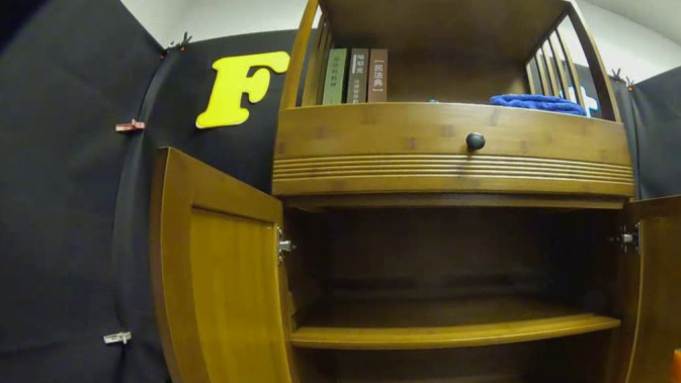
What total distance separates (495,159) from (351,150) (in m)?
0.208

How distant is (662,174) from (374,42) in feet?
3.846

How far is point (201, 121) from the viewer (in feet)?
3.346

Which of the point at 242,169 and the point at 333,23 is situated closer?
the point at 333,23

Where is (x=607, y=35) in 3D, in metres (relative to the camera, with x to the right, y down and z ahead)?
(1.237, -1.021, 1.059)

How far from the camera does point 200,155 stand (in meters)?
0.990

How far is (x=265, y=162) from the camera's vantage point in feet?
3.196

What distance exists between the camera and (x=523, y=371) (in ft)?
2.056

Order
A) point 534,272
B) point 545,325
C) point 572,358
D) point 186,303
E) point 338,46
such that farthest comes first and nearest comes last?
point 338,46 → point 534,272 → point 572,358 → point 545,325 → point 186,303

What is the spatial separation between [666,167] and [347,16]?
1250mm

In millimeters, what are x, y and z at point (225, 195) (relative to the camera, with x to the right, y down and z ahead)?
(-108, 1, 290)

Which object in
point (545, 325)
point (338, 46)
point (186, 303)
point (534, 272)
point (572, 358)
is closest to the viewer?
point (186, 303)

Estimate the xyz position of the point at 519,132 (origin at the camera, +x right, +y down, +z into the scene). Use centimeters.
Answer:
(26.3, -11.2, 43.2)

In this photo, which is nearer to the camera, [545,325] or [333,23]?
[545,325]

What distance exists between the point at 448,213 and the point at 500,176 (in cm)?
35.2

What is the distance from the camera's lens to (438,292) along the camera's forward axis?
722mm

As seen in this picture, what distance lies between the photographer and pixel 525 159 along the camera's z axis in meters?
0.421

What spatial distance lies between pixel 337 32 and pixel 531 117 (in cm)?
60.6

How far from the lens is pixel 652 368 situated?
244 millimetres

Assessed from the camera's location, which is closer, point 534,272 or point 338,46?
point 534,272

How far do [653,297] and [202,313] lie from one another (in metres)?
0.587

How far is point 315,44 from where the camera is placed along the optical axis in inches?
26.33

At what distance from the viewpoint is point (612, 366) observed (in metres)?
0.337
